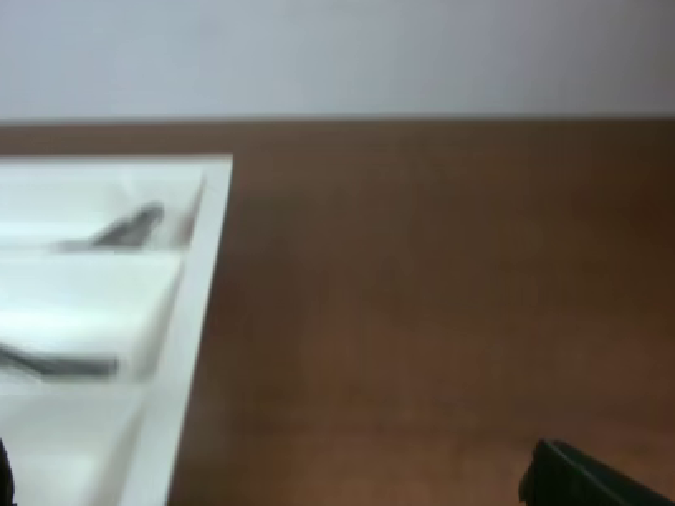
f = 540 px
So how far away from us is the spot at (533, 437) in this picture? roughly 0.288m
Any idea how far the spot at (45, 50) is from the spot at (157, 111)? roughly 0.130m
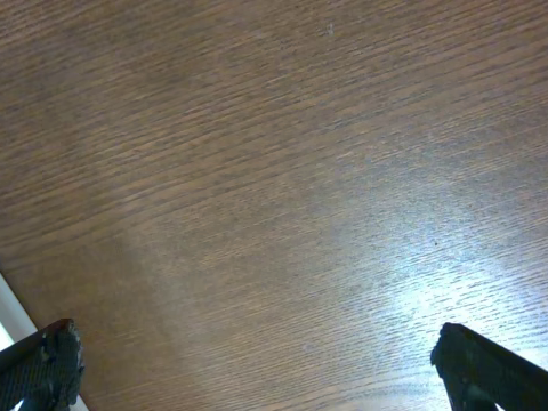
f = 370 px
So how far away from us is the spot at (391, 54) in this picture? roughly 0.182m
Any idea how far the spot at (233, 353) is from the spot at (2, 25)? roughly 0.212m
